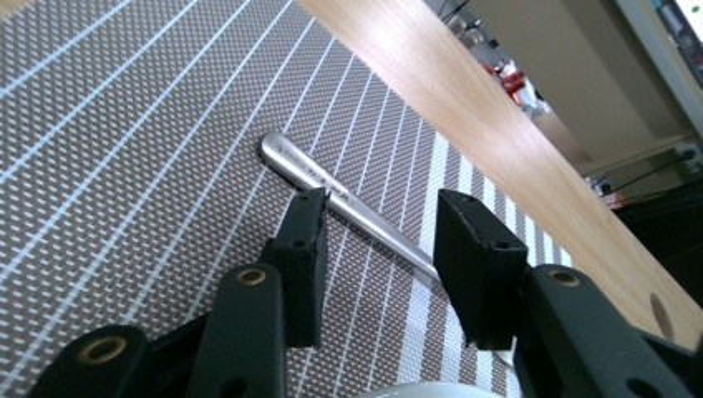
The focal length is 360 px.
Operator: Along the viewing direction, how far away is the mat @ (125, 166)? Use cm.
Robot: 9.9
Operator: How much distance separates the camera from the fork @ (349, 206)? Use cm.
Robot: 14.1
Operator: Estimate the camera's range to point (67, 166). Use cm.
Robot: 9.0
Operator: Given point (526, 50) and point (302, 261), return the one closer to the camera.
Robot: point (302, 261)
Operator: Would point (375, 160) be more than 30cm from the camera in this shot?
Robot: No.
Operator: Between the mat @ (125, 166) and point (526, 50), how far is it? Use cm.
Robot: 161.5
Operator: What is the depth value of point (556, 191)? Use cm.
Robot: 29.4
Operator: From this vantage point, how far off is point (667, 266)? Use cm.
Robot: 122.3
